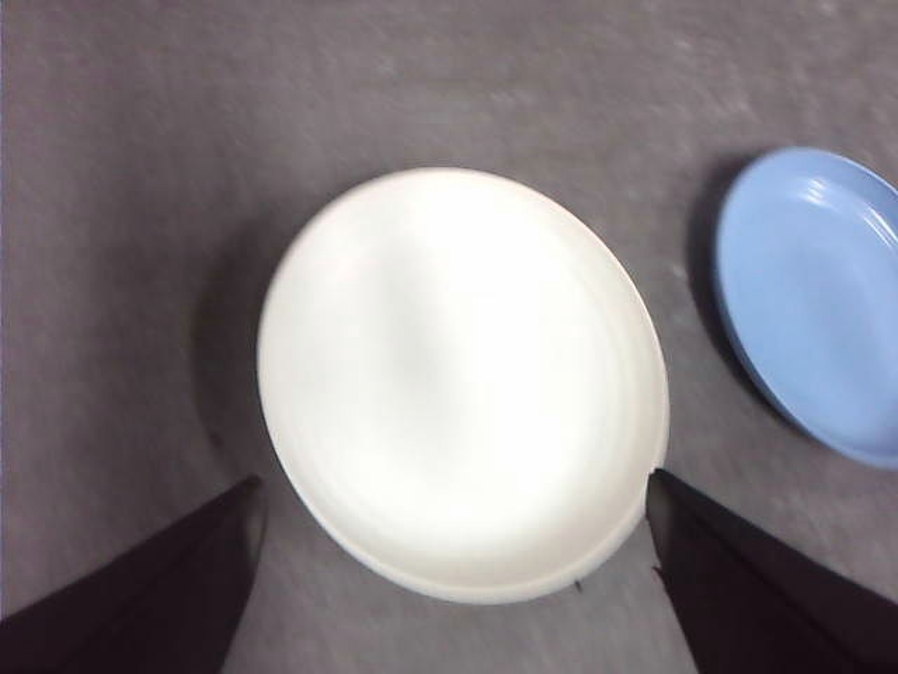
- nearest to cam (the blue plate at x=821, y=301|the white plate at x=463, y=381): white plate
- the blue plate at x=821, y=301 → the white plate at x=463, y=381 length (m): 0.25
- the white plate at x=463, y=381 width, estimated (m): 0.20
